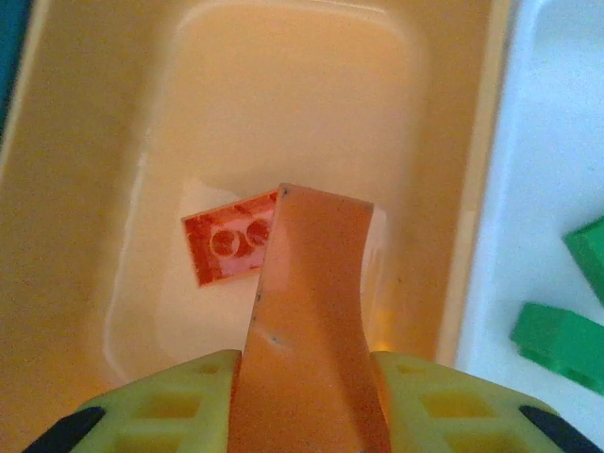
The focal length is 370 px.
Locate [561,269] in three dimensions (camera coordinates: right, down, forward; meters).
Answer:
(0.117, 0.018, 0.166)

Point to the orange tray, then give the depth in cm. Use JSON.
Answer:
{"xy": [124, 189], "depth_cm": 18.4}

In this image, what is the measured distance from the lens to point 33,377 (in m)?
0.146

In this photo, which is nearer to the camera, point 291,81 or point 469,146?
point 469,146

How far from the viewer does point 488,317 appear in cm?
16.7

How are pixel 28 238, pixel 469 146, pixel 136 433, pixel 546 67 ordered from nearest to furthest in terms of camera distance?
pixel 136 433
pixel 469 146
pixel 28 238
pixel 546 67

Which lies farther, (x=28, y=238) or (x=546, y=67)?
(x=546, y=67)

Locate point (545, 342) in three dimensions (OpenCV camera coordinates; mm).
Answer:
(95, 44, 142)

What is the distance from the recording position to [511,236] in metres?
0.169

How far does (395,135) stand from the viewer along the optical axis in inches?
6.95

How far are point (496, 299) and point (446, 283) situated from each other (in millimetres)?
71

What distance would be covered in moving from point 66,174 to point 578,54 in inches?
9.00

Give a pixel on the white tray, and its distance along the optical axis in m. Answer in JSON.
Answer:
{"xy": [538, 142], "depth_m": 0.170}

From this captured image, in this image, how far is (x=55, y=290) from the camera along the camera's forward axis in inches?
6.13

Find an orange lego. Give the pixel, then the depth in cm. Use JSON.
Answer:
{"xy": [311, 302], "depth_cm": 7.8}

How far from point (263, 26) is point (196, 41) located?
0.035 m

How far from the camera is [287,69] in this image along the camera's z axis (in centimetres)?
18.5

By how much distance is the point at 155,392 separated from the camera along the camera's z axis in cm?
6.9

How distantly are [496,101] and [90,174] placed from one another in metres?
0.166

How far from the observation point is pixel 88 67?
0.154m
